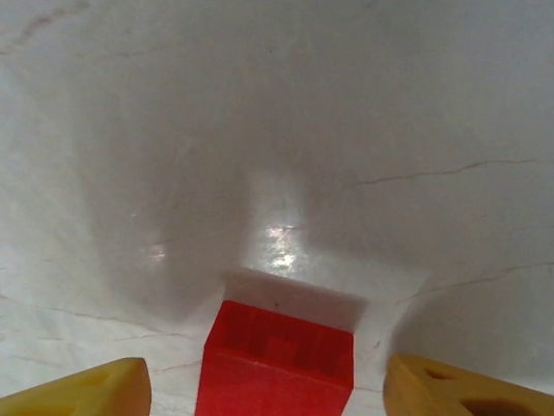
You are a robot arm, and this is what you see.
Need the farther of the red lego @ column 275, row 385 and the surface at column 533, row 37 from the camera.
the red lego @ column 275, row 385
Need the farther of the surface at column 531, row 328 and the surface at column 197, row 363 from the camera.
the surface at column 197, row 363
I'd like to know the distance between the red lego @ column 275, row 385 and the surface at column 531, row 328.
5.5 cm
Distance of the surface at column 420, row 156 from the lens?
7.4 cm
